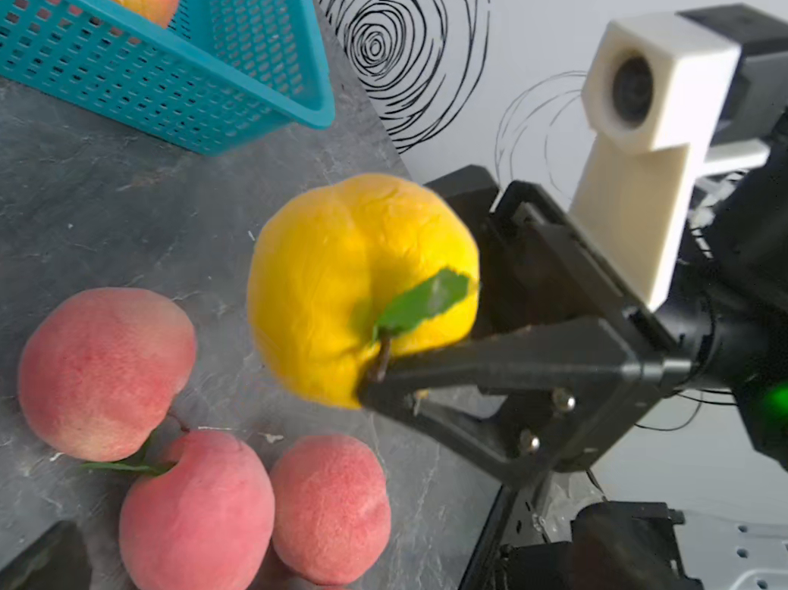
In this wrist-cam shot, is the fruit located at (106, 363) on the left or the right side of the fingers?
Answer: left
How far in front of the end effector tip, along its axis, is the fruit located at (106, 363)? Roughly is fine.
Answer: Approx. 11 cm.
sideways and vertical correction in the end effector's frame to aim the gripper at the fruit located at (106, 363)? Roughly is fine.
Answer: 10 cm to the left / 5 cm down.
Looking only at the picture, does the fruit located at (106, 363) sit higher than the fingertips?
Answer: Yes.
